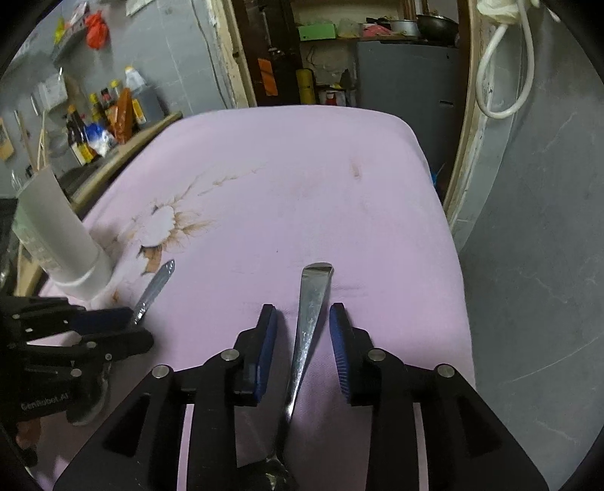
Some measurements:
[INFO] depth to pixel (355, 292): 12cm.
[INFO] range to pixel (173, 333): 13cm.
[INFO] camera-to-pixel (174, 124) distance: 41cm.
